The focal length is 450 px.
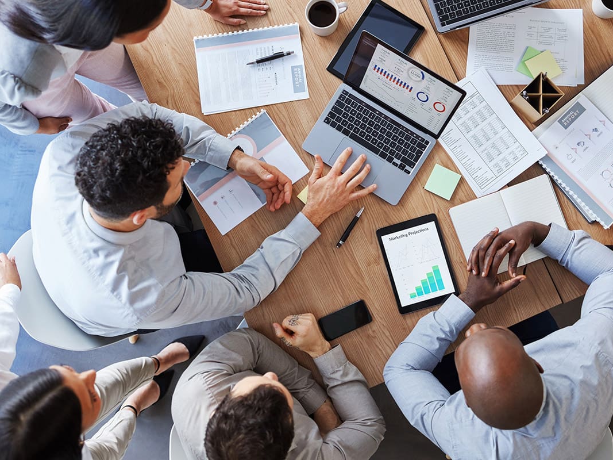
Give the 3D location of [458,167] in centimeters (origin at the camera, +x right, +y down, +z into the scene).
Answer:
(47, -19, 139)

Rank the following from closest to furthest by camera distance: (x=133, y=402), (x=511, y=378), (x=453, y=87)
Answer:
1. (x=511, y=378)
2. (x=453, y=87)
3. (x=133, y=402)

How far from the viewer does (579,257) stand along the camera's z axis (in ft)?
4.29

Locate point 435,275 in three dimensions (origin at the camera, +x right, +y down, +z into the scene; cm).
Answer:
(39, 14, 136)

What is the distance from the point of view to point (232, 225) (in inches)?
55.2

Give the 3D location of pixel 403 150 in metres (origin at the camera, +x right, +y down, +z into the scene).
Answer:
(0.30, -0.25, 1.39)

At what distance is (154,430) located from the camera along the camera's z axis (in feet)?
7.01

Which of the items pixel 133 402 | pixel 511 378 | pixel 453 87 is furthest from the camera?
pixel 133 402

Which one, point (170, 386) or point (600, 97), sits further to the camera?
point (170, 386)

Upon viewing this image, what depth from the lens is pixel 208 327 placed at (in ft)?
7.16

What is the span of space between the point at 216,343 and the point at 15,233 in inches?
57.7

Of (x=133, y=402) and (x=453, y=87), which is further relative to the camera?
(x=133, y=402)

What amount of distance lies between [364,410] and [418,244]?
1.75 feet

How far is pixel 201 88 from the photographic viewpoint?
1450 mm

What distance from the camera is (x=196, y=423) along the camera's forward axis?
1280mm

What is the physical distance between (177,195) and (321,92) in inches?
22.1

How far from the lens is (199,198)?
141 centimetres

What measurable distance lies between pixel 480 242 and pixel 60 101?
139cm

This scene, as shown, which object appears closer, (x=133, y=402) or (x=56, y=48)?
(x=56, y=48)

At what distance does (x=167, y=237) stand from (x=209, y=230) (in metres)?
0.13

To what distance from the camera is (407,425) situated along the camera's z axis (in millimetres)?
2065

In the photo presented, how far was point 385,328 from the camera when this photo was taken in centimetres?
136

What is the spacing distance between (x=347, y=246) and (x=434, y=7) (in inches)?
31.3
